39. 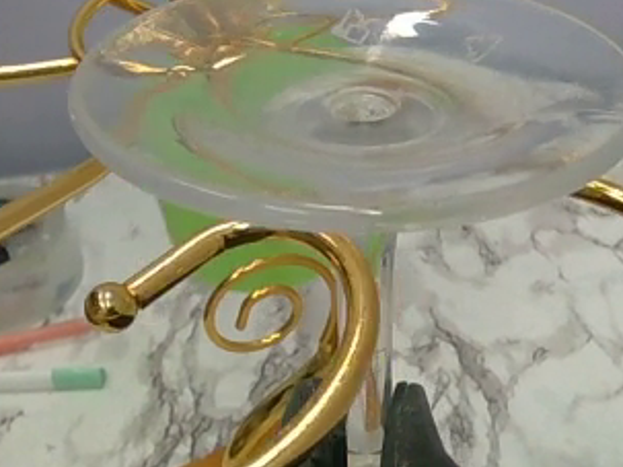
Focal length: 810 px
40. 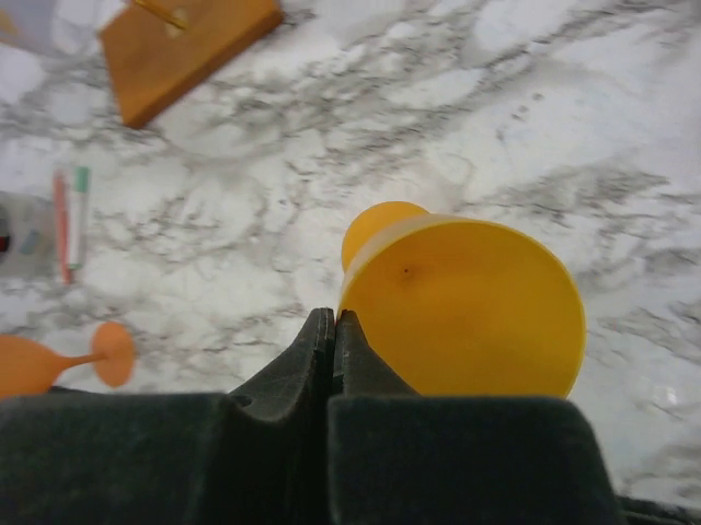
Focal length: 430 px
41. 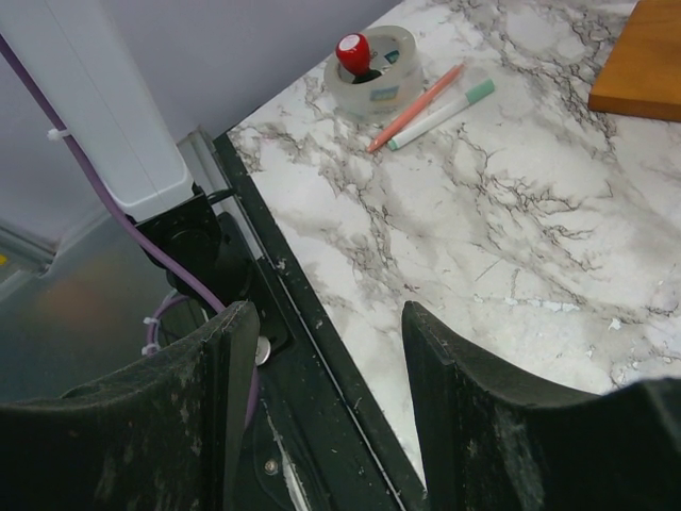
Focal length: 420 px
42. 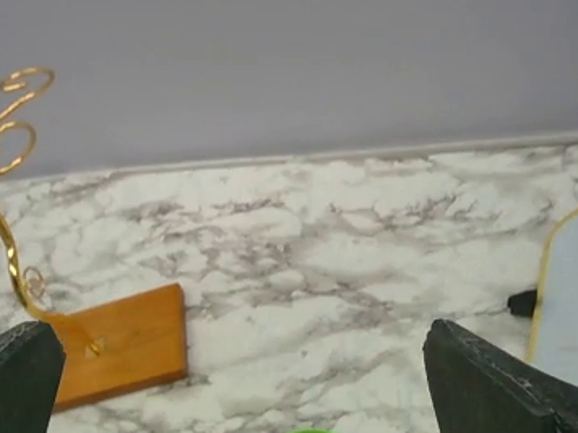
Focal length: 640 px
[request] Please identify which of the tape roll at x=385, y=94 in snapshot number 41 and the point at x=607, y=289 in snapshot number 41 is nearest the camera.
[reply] the point at x=607, y=289 in snapshot number 41
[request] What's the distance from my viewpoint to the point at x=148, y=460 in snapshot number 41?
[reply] approximately 2.7 in
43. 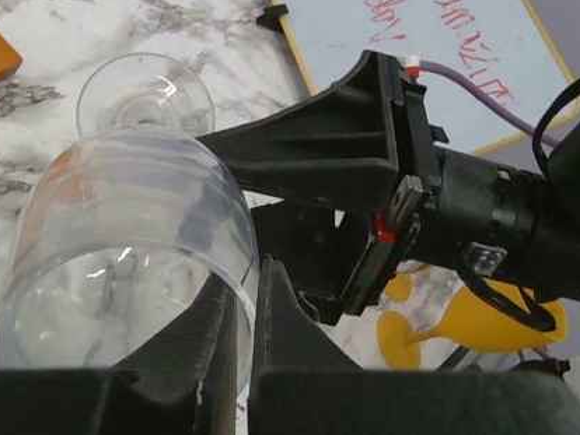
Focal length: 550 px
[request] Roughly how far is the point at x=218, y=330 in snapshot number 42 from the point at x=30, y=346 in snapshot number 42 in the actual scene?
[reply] approximately 23.3 in
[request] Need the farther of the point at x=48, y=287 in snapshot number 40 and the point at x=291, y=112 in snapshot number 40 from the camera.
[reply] the point at x=48, y=287 in snapshot number 40
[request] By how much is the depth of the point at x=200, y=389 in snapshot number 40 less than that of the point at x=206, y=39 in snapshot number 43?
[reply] 6.3 in
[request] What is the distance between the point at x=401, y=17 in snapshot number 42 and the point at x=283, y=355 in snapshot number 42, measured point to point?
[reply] approximately 15.0 in
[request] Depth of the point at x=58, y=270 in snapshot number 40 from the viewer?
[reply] approximately 21.0 in
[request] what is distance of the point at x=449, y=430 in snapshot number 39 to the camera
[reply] approximately 18.4 in
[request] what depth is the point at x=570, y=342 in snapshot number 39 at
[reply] approximately 20.0 in
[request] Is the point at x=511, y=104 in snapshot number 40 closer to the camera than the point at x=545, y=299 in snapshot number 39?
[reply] yes
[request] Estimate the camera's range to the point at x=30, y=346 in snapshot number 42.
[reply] approximately 5.0 in
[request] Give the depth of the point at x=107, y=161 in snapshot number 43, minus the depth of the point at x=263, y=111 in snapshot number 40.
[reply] -9.8 in
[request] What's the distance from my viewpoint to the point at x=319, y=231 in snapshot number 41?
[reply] approximately 17.1 in
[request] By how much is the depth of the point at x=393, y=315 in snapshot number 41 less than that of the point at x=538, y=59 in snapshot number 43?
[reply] 10.7 in
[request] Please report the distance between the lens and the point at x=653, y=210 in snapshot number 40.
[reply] approximately 10.8 in
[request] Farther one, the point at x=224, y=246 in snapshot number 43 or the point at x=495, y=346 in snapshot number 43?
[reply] the point at x=495, y=346 in snapshot number 43
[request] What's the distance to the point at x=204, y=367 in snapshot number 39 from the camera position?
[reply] approximately 20.6 in
